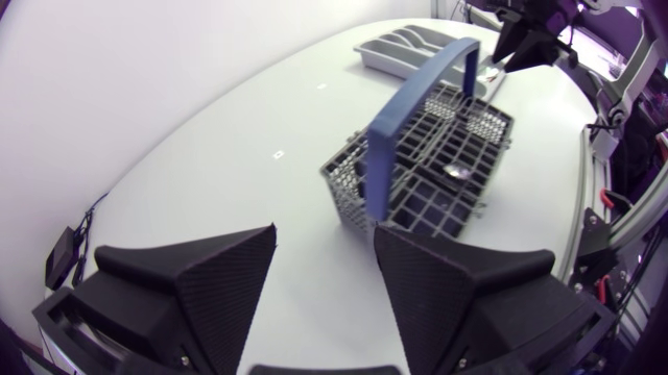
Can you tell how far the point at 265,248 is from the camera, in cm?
9.2

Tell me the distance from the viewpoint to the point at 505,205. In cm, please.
27.6

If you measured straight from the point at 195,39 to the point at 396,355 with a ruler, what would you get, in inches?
31.1

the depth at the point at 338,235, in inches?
12.3

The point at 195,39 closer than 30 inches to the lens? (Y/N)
Y.

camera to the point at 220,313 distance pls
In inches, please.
2.2

